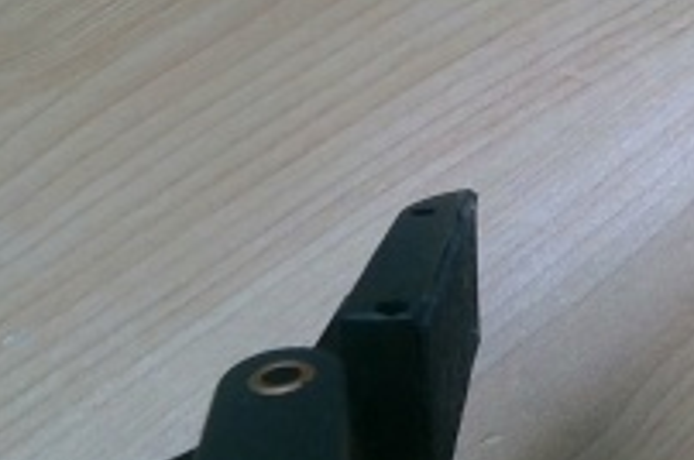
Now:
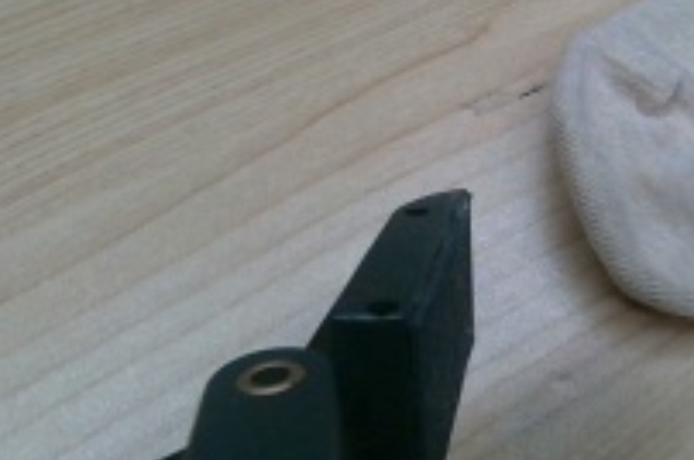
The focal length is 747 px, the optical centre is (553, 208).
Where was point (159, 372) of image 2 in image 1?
[289, 94]
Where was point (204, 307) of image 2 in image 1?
[313, 55]
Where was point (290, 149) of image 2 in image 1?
out of view
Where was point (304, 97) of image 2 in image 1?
out of view
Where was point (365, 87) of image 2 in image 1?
out of view
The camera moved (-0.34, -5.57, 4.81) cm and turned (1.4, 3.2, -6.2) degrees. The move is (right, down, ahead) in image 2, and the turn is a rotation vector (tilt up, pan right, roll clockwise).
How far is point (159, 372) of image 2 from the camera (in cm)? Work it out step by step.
Same point in image 1: (289, 94)
Lens distortion: small
Corrected for the turn = (289, 94) rotated by (-1.4, -3.2, 6.2) degrees = (256, 80)
Shift in y = 80 - 372 = -292 px
Pixels from centre = 80 - 208 = -128 px
Depth = (focal length · move down - pixels from centre · move ahead) / shift = (747 · (-5.57) - (-128) · 4.81) / (-292) = (-4160.79 - (-615.68)) / (-292) = -3545.11 / (-292) = 12.1 cm
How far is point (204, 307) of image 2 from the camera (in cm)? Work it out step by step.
Same point in image 1: (313, 55)
Lens distortion: small
Corrected for the turn = (313, 55) rotated by (-1.4, -3.2, 6.2) degrees = (285, 44)
Shift in y = 44 - 307 = -263 px
Pixels from centre = 44 - 208 = -164 px
Depth = (focal length · move down - pixels from centre · move ahead) / shift = (747 · (-5.57) - (-164) · 4.81) / (-263) = (-4160.79 - (-788.84)) / (-263) = -3371.95 / (-263) = 12.8 cm
